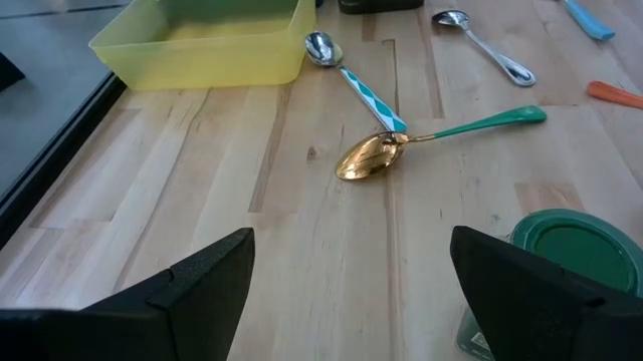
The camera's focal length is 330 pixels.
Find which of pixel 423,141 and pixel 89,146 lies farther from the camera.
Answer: pixel 89,146
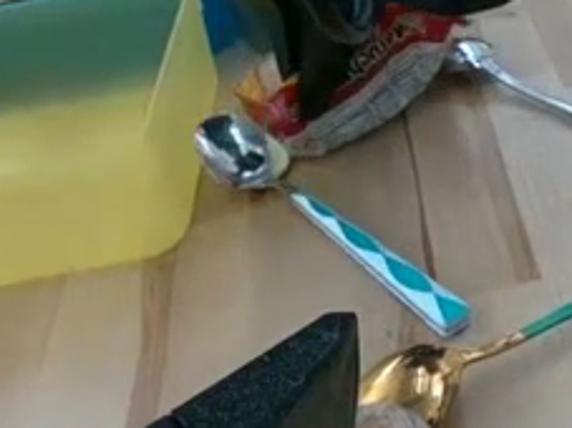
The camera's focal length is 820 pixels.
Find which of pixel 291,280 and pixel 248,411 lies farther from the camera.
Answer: pixel 291,280
